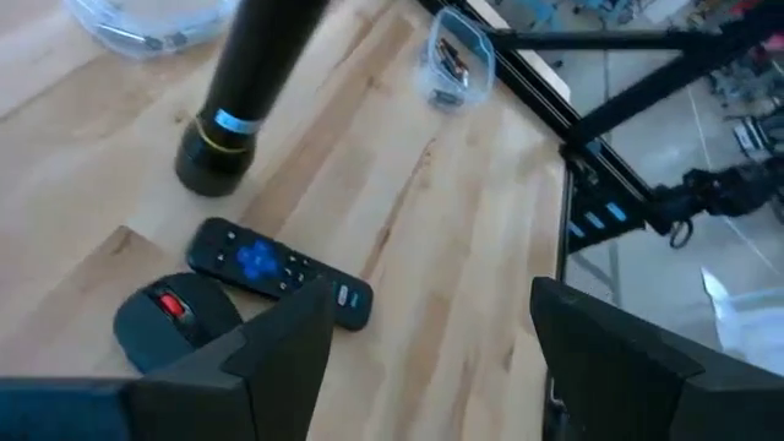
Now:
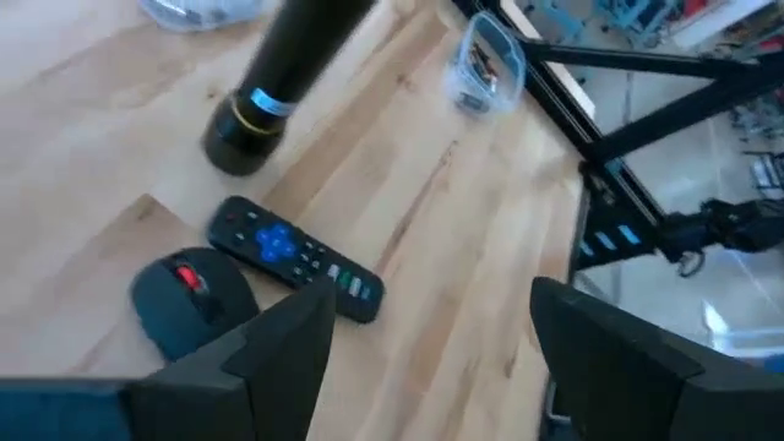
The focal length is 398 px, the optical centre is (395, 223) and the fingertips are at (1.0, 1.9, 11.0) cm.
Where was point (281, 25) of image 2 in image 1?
[235, 43]
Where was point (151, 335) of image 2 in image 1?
[138, 366]
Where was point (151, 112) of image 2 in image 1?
[117, 143]
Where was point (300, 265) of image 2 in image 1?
[285, 279]
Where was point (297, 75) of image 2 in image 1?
[257, 93]
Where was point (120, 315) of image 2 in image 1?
[106, 349]
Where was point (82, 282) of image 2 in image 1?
[64, 320]
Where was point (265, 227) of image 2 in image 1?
[245, 245]
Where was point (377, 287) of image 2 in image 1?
[366, 293]
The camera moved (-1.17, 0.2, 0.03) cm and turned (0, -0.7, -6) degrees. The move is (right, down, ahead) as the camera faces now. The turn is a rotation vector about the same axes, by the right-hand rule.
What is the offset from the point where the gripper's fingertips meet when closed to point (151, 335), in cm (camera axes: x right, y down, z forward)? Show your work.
In image 1: (138, 366)
Lens distortion: small
Corrected for the turn = (138, 366) rotated by (0, 0.7, 6) degrees = (131, 338)
Parallax in x = 131 − 151 = -20 px
Pixels from centre = 131 − 395 = -264 px
Depth = (focal length × move right − pixels from centre × move ahead) / parallax = (398 × (-1.17) − (-264) × 0.03) / (-20) = (-465.66 − (-7.92)) / (-20) = -457.74 / (-20) = 22.9 cm
Right of the camera ≈ -14.2 cm
Down from the camera ≈ 6.5 cm
From the fingertips = (right, down, depth) − fingertips = (-14.2, 6.5, 22.9) − (1.0, 1.9, 11.0) = (-15.2, 4.6, 11.9) cm
Is that point where the fingertips would close? no
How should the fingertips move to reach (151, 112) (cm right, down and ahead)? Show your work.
In image 1: (117, 143)
Lens distortion: small
Corrected for the turn = (117, 143) rotated by (0, 0.7, 6) degrees = (134, 116)
Parallax in x = 134 − 151 = -17 px
Pixels from centre = 134 − 395 = -261 px
Depth = (focal length × move right − pixels from centre × move ahead) / parallax = (398 × (-1.17) − (-261) × 0.03) / (-17) = (-465.66 − (-7.83)) / (-17) = -457.83 / (-17) = 26.9 cm
Right of the camera ≈ -16.7 cm
Down from the camera ≈ -7.6 cm
From the fingertips = (right, down, depth) − fingertips = (-16.7, -7.6, 26.9) − (1.0, 1.9, 11.0) = (-17.7, -9.5, 15.9) cm
Is that point where the fingertips would close? no
